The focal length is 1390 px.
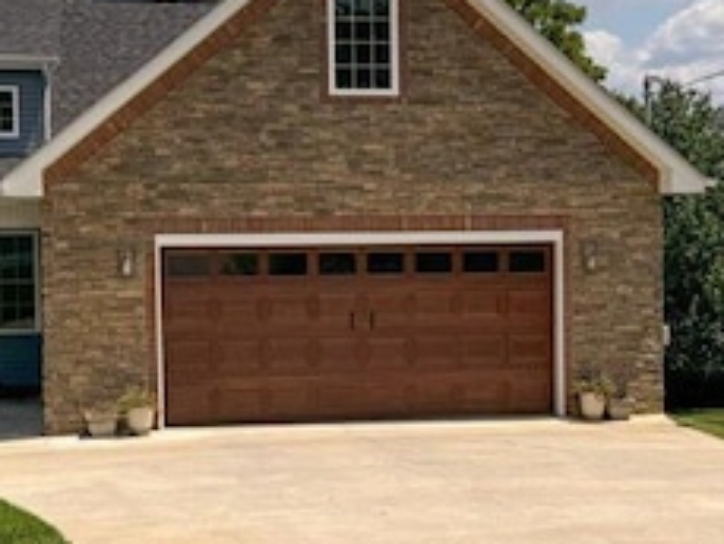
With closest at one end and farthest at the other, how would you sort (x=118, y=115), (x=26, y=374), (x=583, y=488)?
(x=583, y=488)
(x=118, y=115)
(x=26, y=374)

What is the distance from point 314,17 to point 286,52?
0.57 meters

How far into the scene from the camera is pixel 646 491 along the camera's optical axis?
39.4 feet

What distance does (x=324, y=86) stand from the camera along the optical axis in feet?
55.8

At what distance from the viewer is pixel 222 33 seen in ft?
55.0

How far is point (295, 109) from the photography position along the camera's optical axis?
55.5 ft

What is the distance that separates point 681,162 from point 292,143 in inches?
197

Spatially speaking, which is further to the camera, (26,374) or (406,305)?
(26,374)

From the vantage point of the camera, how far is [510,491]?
12.0 meters

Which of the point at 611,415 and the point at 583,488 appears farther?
the point at 611,415

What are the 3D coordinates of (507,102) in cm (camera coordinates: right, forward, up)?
(182, 1735, 212)

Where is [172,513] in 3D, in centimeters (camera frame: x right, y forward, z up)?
(-152, 1110, -193)

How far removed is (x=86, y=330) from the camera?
1646 centimetres

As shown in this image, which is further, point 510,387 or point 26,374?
point 26,374

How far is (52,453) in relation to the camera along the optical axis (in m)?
15.1

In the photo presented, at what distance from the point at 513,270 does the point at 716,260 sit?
16.0 m

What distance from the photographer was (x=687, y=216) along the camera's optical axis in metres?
32.9

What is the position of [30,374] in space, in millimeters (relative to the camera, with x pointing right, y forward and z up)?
(-5157, 21589, -1596)

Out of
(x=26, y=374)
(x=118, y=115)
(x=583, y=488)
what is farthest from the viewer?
(x=26, y=374)

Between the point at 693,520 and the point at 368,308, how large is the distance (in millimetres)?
7246

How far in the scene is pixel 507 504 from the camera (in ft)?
37.3

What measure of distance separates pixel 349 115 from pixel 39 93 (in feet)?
24.8

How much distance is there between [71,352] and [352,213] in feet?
12.3
